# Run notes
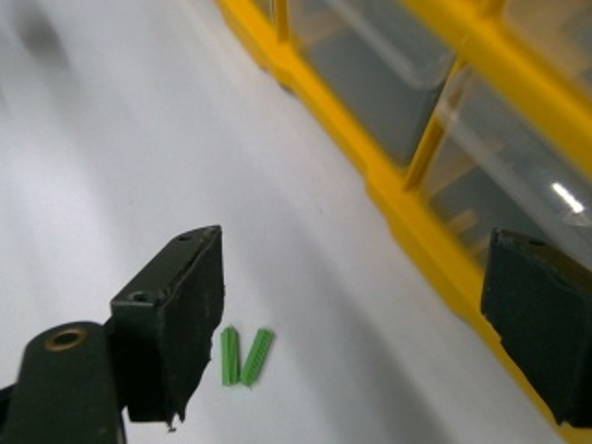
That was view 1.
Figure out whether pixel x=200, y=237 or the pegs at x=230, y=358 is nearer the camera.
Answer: pixel x=200, y=237
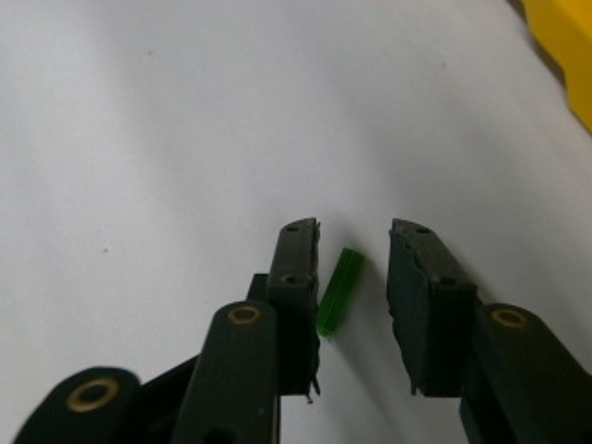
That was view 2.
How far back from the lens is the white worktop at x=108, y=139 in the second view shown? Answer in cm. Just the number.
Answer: 14.2
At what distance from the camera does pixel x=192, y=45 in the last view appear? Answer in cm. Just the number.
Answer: 14.9
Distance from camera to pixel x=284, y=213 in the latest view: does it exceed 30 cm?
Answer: No
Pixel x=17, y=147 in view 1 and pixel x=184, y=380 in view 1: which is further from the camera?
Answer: pixel x=17, y=147 in view 1
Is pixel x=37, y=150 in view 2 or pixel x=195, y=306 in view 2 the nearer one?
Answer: pixel x=195, y=306 in view 2
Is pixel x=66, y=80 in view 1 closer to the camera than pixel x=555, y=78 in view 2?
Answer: No
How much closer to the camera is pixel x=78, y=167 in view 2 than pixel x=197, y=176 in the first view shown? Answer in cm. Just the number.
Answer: 9.5
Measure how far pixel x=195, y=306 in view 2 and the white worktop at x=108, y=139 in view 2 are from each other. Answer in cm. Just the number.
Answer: 6.7
